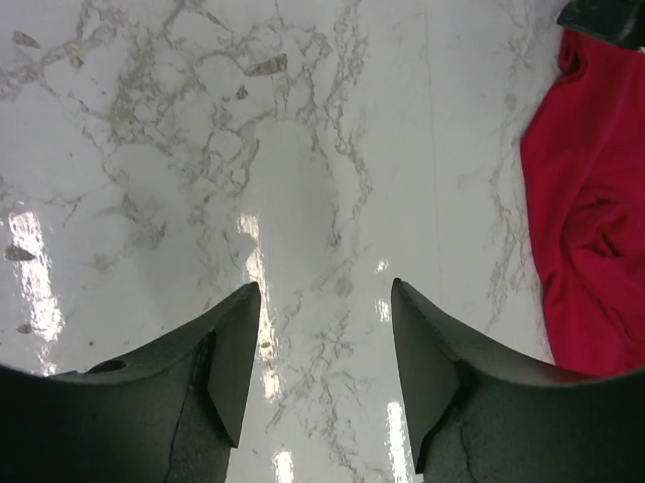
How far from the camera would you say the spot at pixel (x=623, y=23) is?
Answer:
approx. 9.1 inches
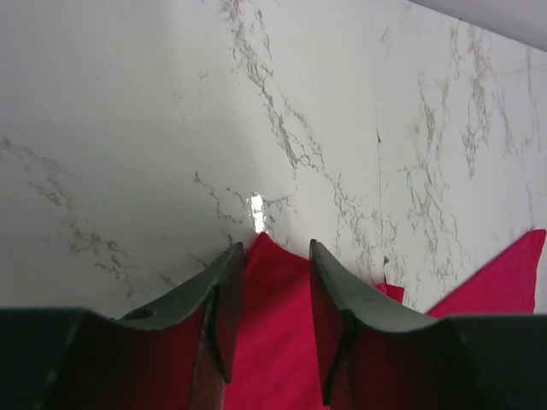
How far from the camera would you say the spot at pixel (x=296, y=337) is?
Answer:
approx. 7.0 inches
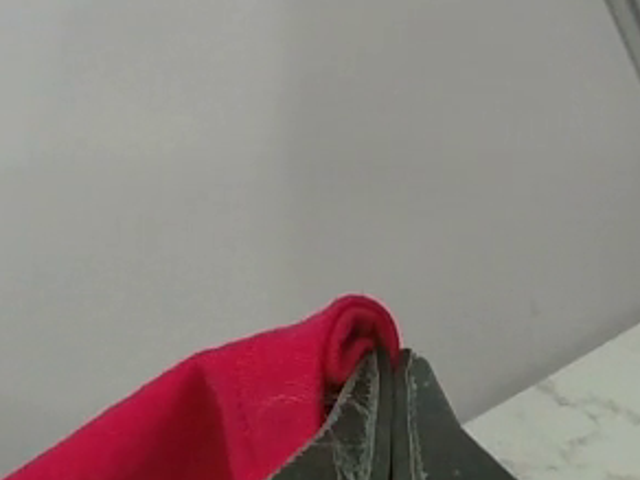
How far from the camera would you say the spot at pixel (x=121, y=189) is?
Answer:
approx. 32.5 inches
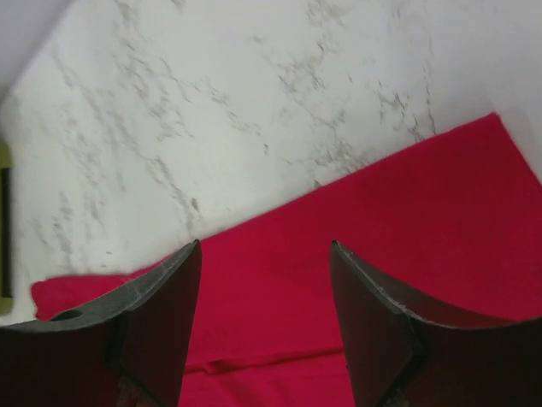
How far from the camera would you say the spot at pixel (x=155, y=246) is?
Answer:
approx. 13.6 inches
